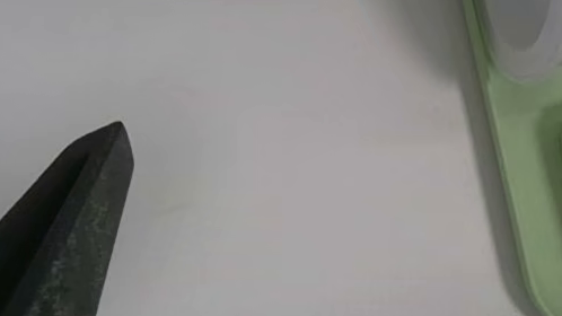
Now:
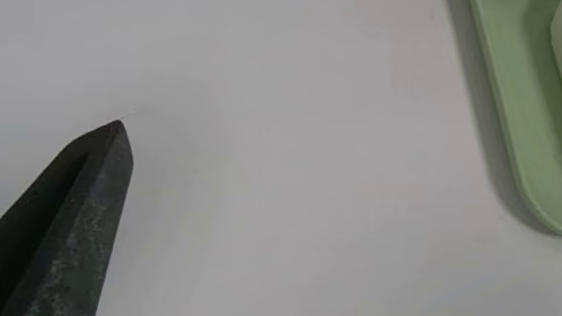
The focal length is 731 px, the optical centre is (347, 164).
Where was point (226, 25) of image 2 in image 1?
[258, 126]
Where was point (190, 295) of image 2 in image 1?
out of view
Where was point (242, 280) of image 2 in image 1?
out of view
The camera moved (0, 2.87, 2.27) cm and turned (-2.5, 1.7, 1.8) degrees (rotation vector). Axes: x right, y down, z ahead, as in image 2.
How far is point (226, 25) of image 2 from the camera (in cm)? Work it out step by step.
Match in image 1: (258, 126)
Lens distortion: small
With the camera's turn undone = (258, 126) rotated by (2.5, -1.7, -1.8) degrees = (234, 97)
Parallax in y = 97 - 25 = 72 px
Pixels from centre = 97 - 164 = -67 px
Depth = (focal length * move down - pixels from centre * move ahead) / parallax = (731 * 2.87 - (-67) * 2.27) / 72 = (2097.97 - (-152.09)) / 72 = 2250.06 / 72 = 31.3 cm
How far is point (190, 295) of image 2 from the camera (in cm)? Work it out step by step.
Match in image 1: out of view, so can't triangulate
Estimated depth ~ 29.1 cm
